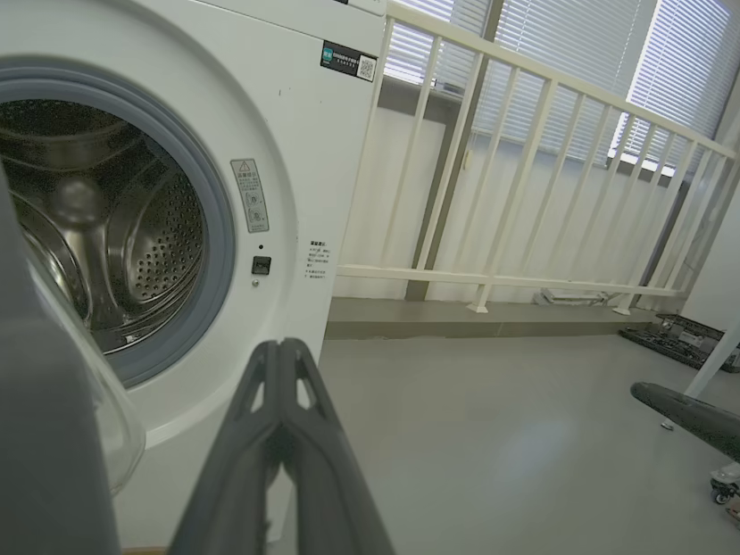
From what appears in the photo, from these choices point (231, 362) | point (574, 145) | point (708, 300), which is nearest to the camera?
point (231, 362)

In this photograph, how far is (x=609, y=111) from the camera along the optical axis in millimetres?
1626

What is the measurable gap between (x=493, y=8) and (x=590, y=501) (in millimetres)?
1375

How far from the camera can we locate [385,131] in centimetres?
139.9

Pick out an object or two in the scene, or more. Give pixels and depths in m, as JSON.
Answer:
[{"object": "smooth grey floor", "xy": [526, 482], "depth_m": 0.955}, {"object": "cream railing", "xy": [526, 178], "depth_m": 1.527}, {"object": "white front-loading washing machine", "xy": [312, 125], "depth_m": 0.458}]

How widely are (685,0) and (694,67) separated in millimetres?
266

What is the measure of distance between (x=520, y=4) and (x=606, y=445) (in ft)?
4.350

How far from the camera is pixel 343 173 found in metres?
0.495

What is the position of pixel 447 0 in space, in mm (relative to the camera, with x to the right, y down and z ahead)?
(232, -839, 1387)

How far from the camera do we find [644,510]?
961mm

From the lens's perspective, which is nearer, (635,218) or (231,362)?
(231,362)

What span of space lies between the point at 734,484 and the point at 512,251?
0.859 m

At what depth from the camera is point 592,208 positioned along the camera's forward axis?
1.787 meters

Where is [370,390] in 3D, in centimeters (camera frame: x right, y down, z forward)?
(-0.3, 29.0, 116.6)

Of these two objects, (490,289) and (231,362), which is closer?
(231,362)

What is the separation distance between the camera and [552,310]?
73.12 inches

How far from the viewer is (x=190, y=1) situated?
14.26 inches

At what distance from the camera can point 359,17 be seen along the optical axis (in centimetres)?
45.0
